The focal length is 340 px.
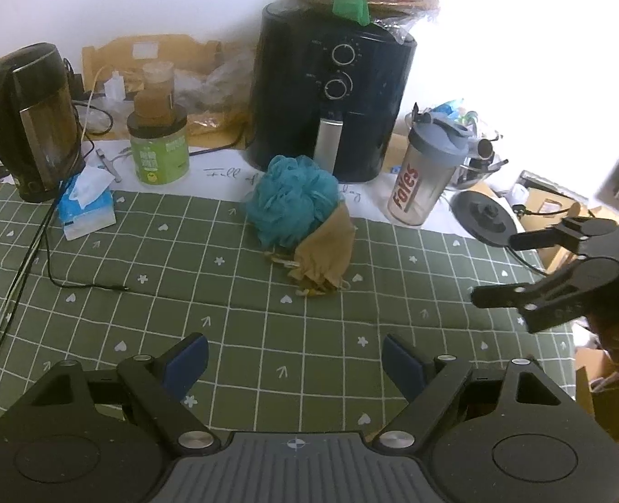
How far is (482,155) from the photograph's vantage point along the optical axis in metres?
0.45

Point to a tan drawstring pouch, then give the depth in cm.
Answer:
(326, 254), 44.2 cm

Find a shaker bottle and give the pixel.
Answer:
(431, 172)

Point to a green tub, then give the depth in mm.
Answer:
(159, 149), 447 mm

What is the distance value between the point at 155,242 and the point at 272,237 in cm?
16.4

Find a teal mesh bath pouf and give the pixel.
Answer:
[292,201]

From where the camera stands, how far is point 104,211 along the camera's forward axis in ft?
1.37

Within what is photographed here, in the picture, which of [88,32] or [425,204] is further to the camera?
[88,32]

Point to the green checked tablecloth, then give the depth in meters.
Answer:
[207, 277], 0.412 meters

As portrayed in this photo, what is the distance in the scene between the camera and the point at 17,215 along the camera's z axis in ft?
1.36

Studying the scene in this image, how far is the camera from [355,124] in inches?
18.81

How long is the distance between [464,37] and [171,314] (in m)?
0.84

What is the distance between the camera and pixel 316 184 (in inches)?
16.76

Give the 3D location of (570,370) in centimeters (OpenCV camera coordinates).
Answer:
(42.8, 18.8, 40.6)

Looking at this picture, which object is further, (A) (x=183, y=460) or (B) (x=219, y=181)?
(B) (x=219, y=181)

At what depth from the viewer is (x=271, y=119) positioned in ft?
1.58

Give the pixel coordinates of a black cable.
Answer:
[47,249]

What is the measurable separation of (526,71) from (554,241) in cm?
70.2

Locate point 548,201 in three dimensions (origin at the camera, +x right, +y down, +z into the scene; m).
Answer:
(0.782, -0.168, 0.903)

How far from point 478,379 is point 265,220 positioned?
0.35 metres

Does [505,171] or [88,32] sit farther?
[505,171]

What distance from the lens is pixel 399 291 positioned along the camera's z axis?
0.45 metres

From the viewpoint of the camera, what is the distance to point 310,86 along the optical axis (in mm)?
430
